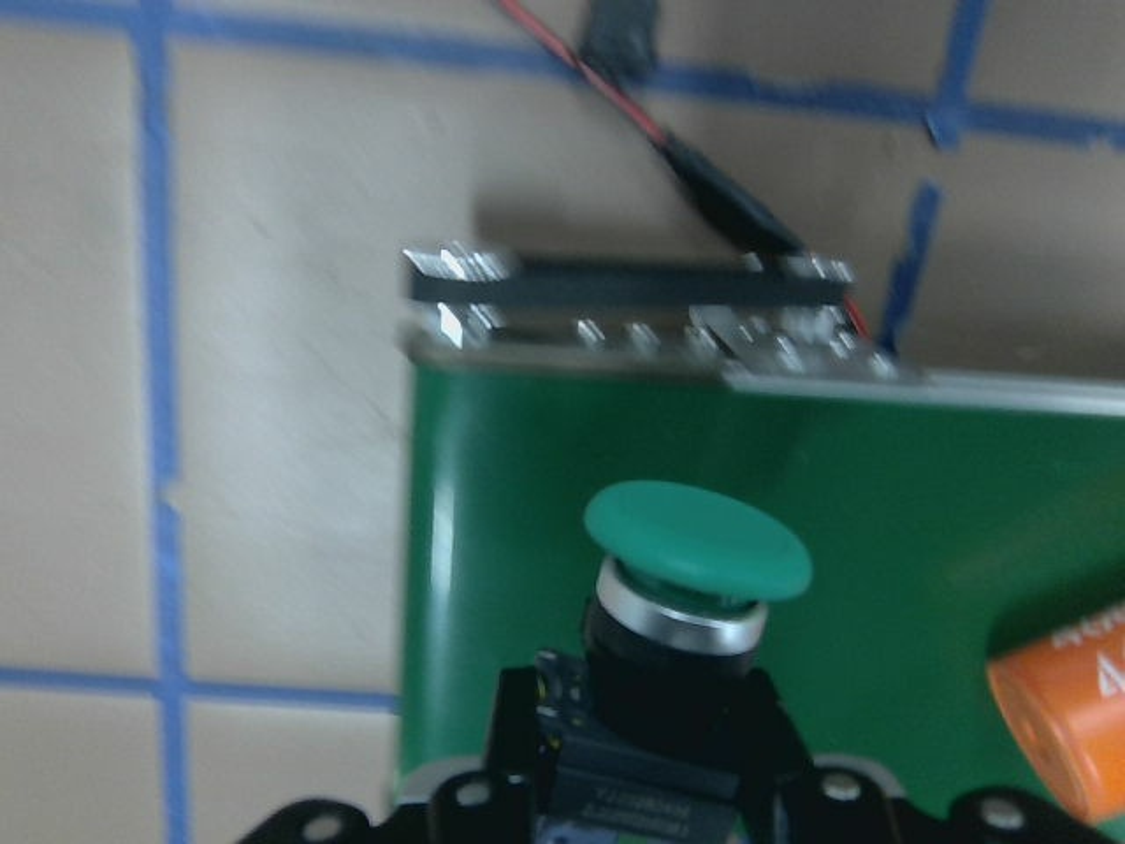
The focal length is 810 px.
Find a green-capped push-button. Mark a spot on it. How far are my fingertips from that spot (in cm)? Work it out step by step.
Where the fingertips would meet: pixel (630, 716), depth ≈ 16.0 cm
Green-capped push-button: pixel (689, 537), depth ≈ 14.0 cm
Ahead = object depth - fingertip depth = 14.0 - 16.0 = -2.0 cm
Right of the fingertips ≈ 0.9 cm
Down from the fingertips ≈ -3.8 cm
Total distance = sqrt(ahead^2 + right^2 + down^2) = sqrt((-2.0)^2 + 0.9^2 + (-3.8)^2) = 4.4 cm
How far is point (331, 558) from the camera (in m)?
0.30
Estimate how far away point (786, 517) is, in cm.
21.5
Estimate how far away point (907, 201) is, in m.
0.27
